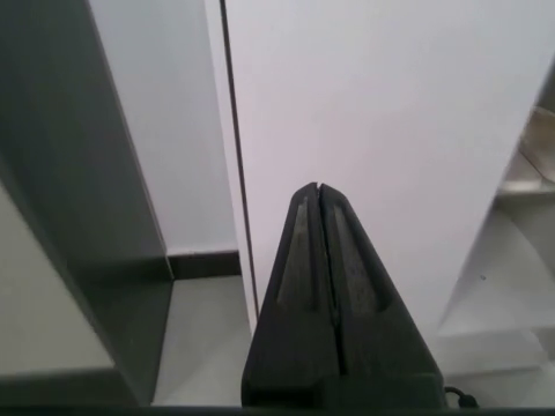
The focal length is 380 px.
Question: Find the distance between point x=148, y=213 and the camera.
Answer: The distance from the camera to point x=148, y=213 is 24.7 inches.

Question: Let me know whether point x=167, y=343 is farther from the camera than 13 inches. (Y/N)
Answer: Y

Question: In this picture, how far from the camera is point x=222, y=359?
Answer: Point x=222, y=359 is at a depth of 24.5 inches.

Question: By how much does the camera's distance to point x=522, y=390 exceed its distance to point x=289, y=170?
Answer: The depth of point x=522, y=390 exceeds that of point x=289, y=170 by 10.2 inches.

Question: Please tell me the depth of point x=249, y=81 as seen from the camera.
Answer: Point x=249, y=81 lies at roughly 10.4 inches from the camera.

